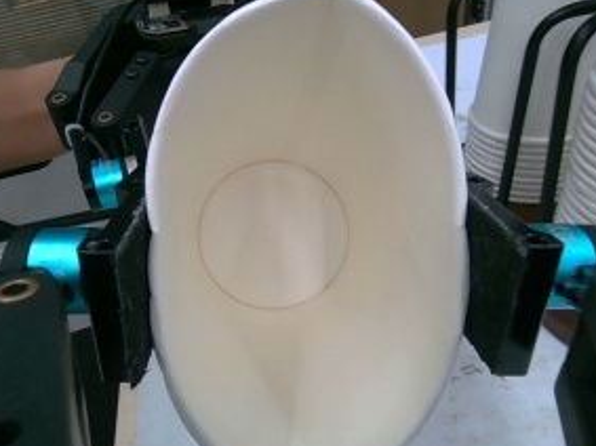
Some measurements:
the spot at pixel (510, 13) distance from viewpoint ... 0.25 m
the spot at pixel (222, 85) ↔ the spot at pixel (531, 396) distance ... 0.19 m
distance camera to the spot at pixel (531, 396) ... 0.21 m
